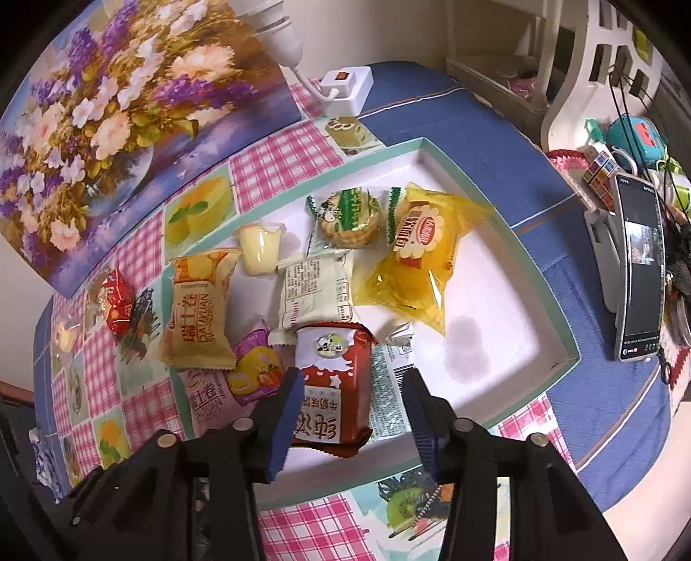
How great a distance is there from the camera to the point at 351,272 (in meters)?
0.192

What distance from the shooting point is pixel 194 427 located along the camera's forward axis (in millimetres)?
166

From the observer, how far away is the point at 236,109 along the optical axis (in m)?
0.252

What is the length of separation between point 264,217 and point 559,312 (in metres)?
0.257

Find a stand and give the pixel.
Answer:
(607, 263)

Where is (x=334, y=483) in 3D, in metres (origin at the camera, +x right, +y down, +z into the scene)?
(-0.011, 0.130, 0.159)

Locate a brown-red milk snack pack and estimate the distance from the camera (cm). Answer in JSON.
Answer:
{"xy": [335, 389], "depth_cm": 13.6}

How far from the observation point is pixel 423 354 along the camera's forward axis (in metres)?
0.181

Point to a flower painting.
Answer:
(108,112)

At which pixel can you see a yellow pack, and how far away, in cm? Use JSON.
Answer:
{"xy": [423, 255], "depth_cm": 15.3}

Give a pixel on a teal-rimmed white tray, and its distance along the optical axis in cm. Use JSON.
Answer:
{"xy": [557, 319], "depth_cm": 14.7}

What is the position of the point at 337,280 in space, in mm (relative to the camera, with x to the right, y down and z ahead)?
(-9, -16, 183)

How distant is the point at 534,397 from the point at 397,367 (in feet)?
0.313

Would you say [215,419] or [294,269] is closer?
[215,419]

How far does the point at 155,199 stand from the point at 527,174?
1.607ft

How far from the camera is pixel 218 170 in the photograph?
297 mm

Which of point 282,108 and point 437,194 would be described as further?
point 282,108

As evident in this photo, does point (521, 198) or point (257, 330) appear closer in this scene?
point (257, 330)

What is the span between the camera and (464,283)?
190mm

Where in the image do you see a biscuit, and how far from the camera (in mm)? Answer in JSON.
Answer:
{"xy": [350, 214], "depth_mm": 201}

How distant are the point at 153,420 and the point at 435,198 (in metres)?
0.336

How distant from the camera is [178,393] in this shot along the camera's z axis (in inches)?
7.08

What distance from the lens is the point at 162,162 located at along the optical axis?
26.2 cm
